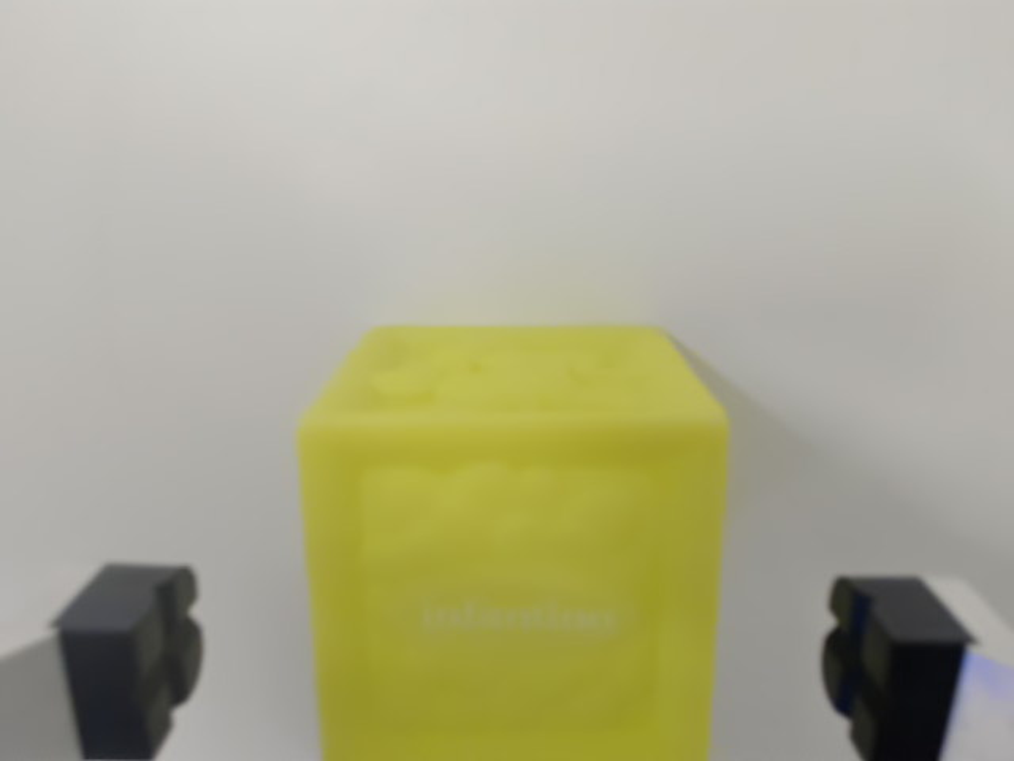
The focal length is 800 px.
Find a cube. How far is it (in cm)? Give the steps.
Pixel: (515, 484)
Edge pixels: (306, 543), (720, 543)
Span in the image = 720 − 306 = 414 px
Actual span ≈ 5.1 cm
Distance from the camera = focal length × actual span / span in the image = 800 × 5.1 / 414 = 9.9 cm
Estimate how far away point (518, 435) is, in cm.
9.5
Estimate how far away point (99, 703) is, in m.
0.088
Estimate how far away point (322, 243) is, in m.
0.141
